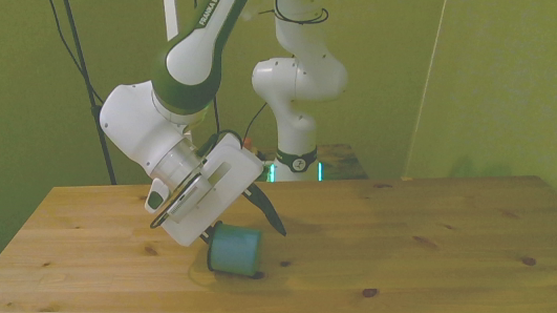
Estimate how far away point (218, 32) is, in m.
0.589
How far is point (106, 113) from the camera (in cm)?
62.3
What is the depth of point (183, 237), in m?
0.700
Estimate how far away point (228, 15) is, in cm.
59.9
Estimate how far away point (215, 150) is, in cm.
62.8
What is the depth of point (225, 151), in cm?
62.4
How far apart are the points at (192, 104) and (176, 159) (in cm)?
9.2
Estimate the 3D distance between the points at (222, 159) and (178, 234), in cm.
15.8
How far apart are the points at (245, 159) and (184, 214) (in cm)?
14.6
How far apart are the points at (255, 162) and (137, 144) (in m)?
0.181
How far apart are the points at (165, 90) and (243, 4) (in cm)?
20.1
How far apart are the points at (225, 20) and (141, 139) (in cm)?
21.2
